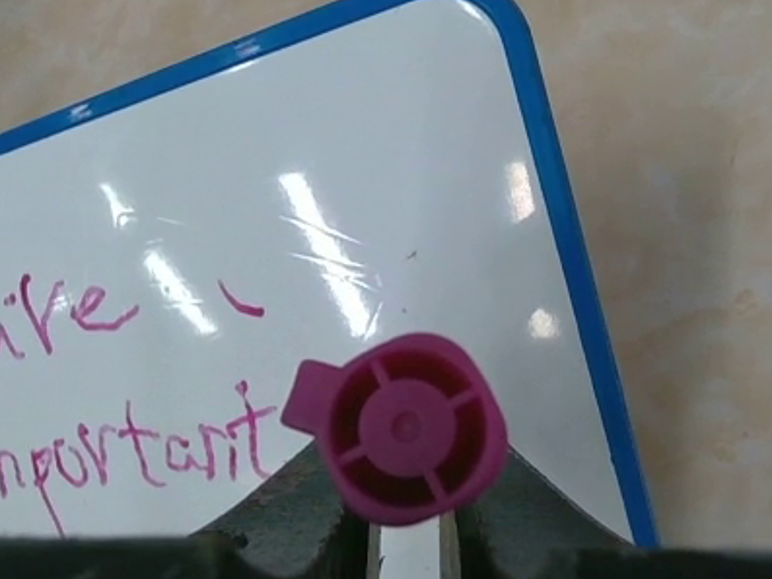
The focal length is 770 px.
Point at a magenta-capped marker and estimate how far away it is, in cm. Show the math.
Position in the image: (405, 422)
Opposite edges: (322, 457), (490, 390)
Size in pixels = sqrt((490 - 322)^2 + (457 - 390)^2) = 181 px
Physical size: about 1.8 cm
Depth = focal length * physical size / size in pixels = 770 * 1.8 / 181 = 7.7 cm
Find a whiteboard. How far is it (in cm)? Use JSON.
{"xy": [90, 296], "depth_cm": 23.3}
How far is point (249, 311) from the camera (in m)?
0.214
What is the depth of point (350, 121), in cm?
18.5
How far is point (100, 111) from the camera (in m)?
0.210
